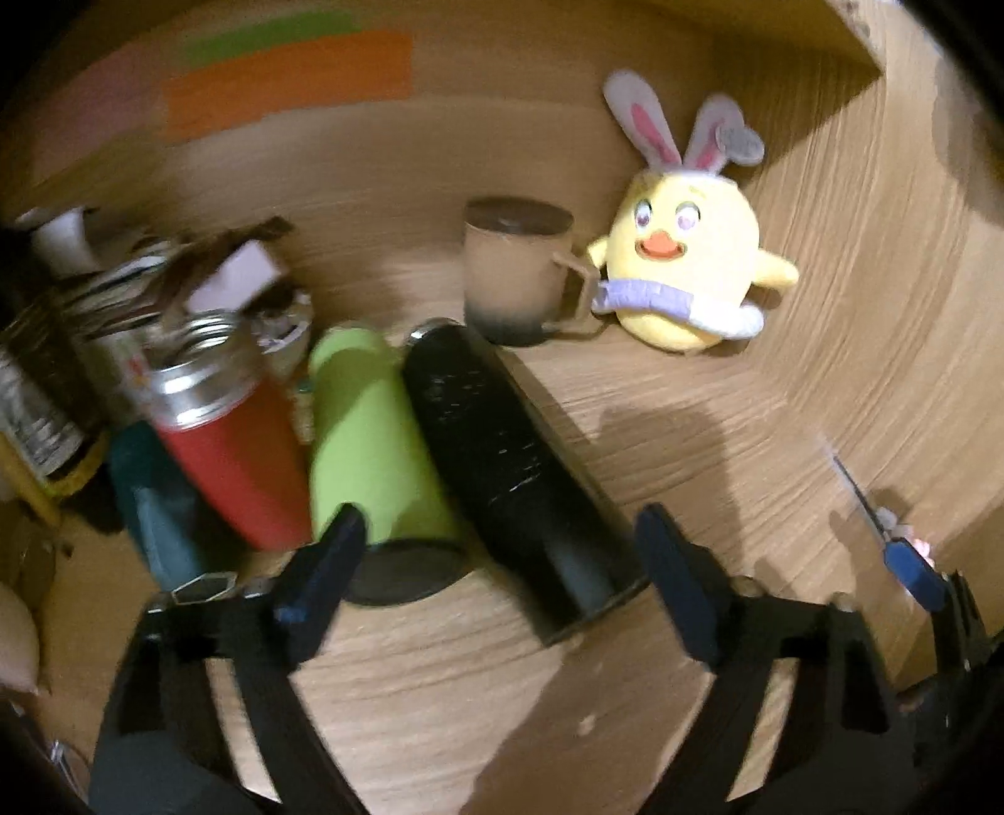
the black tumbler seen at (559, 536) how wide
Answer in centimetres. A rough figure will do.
5 cm
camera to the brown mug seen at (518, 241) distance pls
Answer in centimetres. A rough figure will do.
27 cm
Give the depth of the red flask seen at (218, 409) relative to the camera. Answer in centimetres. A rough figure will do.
11 cm
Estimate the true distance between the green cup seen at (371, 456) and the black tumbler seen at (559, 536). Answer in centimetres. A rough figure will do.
9 cm
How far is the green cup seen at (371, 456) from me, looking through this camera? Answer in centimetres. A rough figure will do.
16 cm
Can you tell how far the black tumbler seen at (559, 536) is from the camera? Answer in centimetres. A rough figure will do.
14 cm
